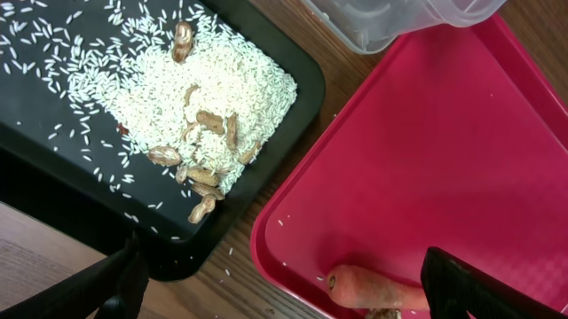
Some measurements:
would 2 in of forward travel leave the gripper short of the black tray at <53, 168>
Yes
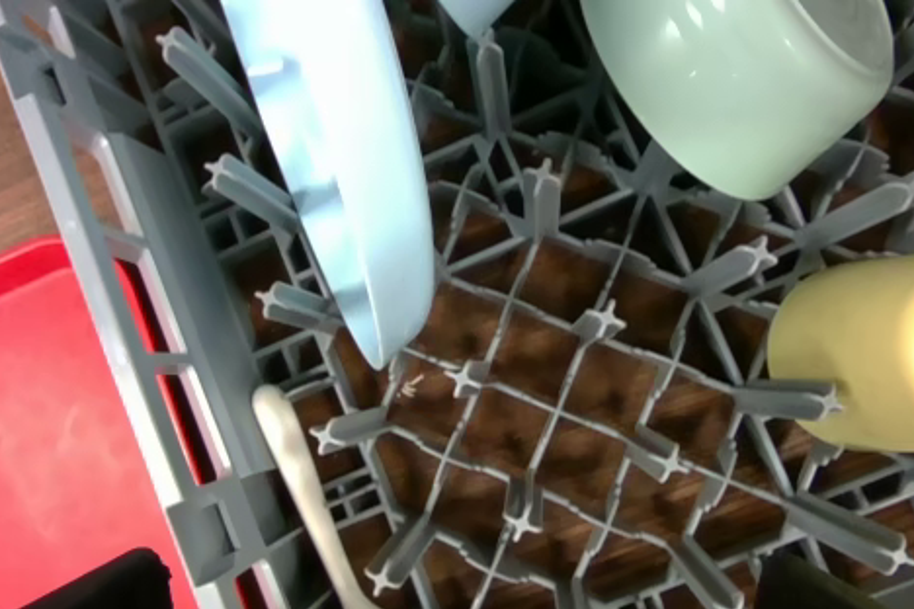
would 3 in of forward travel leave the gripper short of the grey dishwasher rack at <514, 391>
Yes
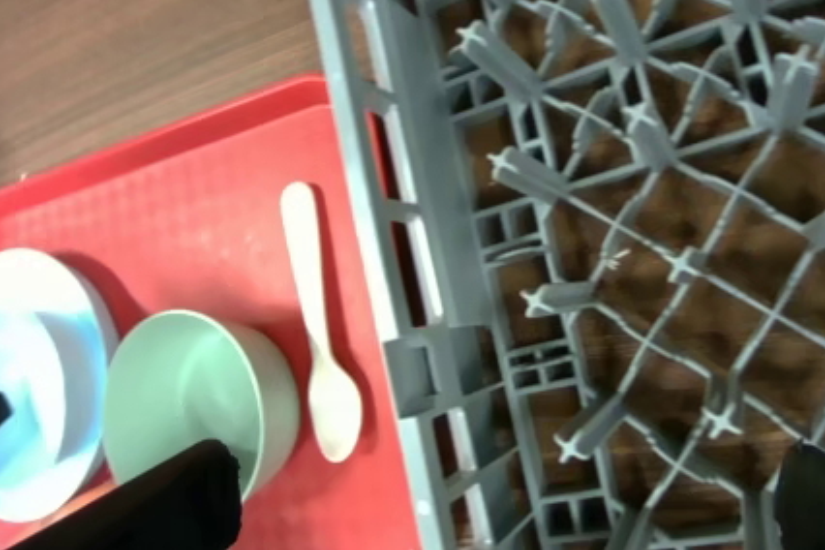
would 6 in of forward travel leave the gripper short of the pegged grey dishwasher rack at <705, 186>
Yes
